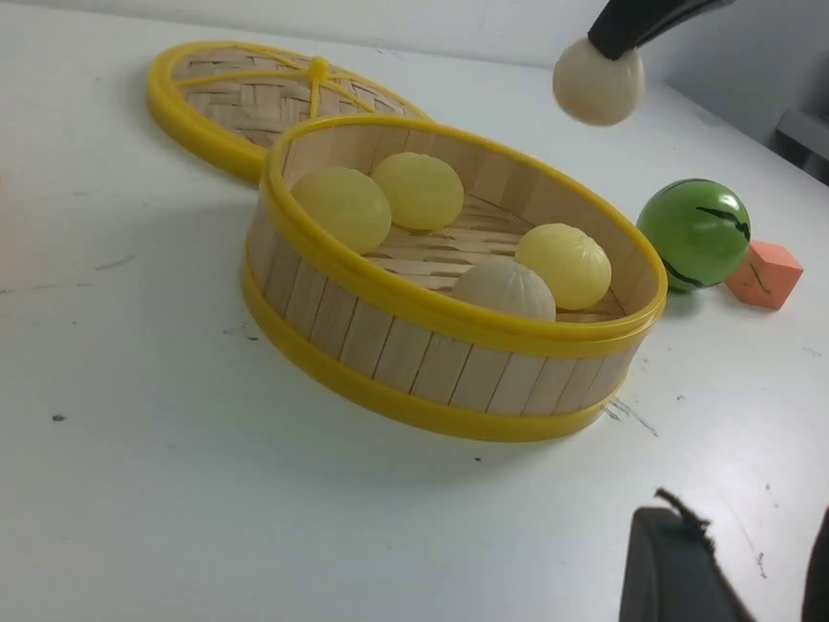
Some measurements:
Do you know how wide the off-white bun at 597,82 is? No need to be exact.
Around 5 cm, I'd say.

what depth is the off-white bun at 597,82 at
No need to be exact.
49 cm or so.

